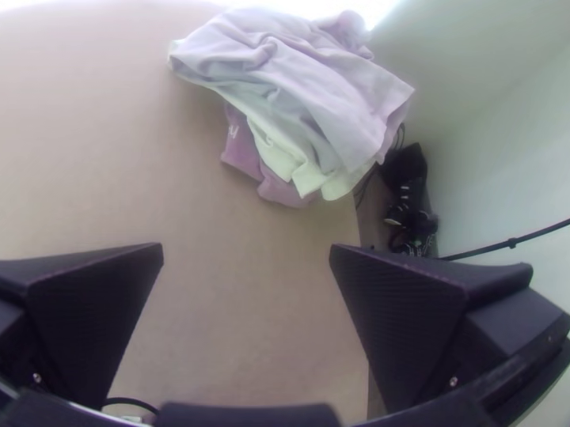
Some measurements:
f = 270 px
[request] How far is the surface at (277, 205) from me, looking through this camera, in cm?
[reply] Close to 32.6 cm.
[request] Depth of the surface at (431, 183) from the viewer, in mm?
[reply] 1587 mm from the camera.
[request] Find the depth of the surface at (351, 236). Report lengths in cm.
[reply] Its depth is about 35.9 cm.
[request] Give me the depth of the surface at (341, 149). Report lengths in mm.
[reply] The camera is 244 mm from the surface at (341, 149).
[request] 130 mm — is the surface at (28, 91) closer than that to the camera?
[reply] no
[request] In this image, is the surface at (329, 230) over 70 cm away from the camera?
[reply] no
